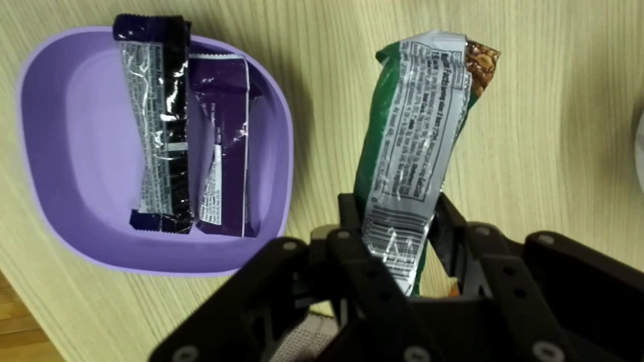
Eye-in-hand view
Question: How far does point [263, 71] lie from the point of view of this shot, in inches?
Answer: 9 in or so.

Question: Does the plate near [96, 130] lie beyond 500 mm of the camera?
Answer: no

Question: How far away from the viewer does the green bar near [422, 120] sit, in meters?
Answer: 0.14 m or so.

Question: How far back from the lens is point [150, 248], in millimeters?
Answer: Somewhere near 309 mm.

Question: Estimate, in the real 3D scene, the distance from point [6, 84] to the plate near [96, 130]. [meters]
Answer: About 0.07 m apart.

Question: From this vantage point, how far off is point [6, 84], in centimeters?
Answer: Approximately 26 cm.

